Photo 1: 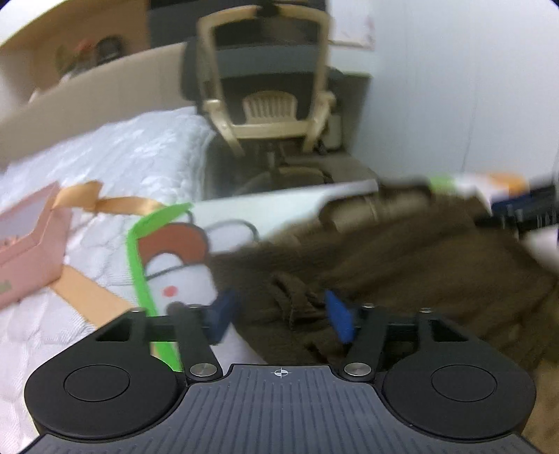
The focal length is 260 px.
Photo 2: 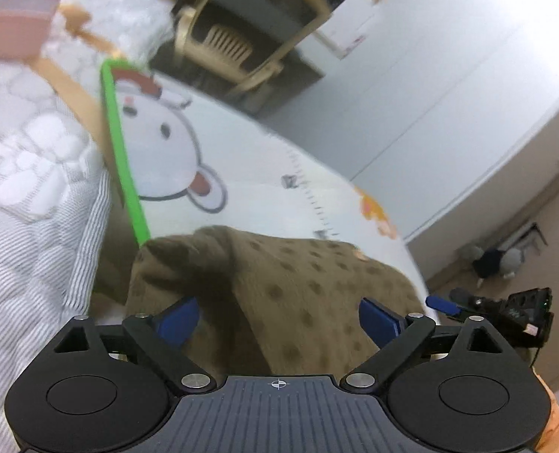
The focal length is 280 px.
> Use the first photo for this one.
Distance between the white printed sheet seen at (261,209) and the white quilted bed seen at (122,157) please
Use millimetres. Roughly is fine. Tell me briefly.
Looks like 481 mm.
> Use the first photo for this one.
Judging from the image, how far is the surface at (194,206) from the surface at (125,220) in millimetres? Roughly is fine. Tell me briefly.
111 mm
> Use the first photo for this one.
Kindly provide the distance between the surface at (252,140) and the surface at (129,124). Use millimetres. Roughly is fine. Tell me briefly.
Estimated: 513 mm.
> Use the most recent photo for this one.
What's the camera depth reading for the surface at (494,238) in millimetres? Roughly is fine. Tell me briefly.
About 1067 mm from the camera.
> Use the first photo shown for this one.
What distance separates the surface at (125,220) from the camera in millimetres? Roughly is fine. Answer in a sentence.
It's 317 mm away.
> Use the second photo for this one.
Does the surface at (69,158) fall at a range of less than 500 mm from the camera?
yes
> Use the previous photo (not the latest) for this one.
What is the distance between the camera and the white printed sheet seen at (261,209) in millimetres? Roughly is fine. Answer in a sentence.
The depth is 284 mm.
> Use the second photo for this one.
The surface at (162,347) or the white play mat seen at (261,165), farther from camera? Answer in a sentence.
The white play mat seen at (261,165) is the farther one.
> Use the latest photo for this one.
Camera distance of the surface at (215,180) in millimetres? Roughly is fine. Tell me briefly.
Estimated at 318 mm.
